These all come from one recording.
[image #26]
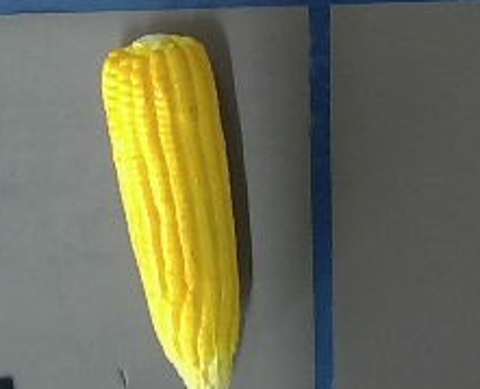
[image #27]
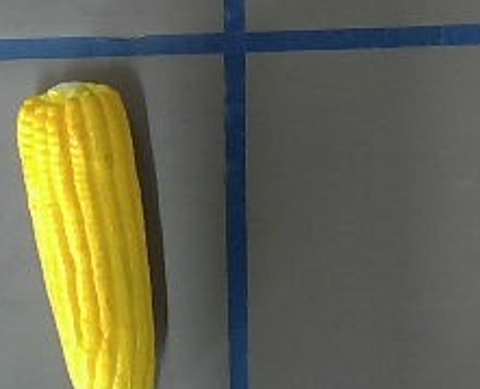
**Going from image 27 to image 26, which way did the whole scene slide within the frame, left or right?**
right

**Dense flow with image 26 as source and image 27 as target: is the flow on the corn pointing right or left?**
left

